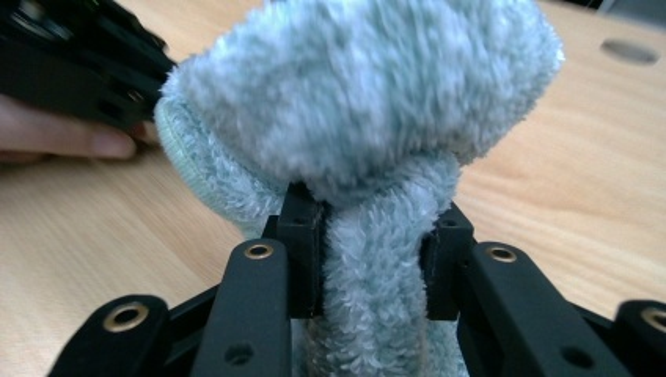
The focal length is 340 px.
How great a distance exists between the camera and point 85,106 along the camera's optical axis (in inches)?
6.22

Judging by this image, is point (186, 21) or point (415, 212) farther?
point (186, 21)

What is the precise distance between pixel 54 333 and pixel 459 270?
0.528 ft

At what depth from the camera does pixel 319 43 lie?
0.076 meters

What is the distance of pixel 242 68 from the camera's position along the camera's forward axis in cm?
8.2

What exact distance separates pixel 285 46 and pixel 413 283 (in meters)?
0.063

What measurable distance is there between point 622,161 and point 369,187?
23.4cm

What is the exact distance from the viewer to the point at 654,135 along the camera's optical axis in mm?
247

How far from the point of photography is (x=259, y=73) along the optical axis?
81 mm

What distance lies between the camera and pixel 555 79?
0.293 meters

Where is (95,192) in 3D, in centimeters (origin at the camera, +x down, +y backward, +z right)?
(0.2, -18.9, -13.2)

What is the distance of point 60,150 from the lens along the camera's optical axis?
0.571 feet

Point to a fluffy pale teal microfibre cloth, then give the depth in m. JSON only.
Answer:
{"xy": [369, 102], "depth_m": 0.076}

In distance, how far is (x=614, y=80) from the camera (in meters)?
0.296

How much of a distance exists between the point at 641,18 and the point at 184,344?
1.892 metres

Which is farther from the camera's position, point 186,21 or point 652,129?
point 186,21

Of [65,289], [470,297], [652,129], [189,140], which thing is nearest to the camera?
[470,297]

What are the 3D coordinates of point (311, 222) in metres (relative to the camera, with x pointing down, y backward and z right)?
(0.008, -0.078, -0.005)
